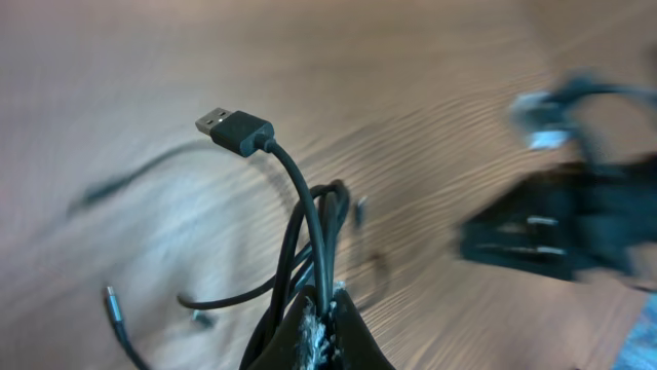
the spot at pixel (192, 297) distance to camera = 29.8 centimetres.
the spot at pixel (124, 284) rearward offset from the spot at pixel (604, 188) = 6.9 centimetres.
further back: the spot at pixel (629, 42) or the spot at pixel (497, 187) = The spot at pixel (629, 42).
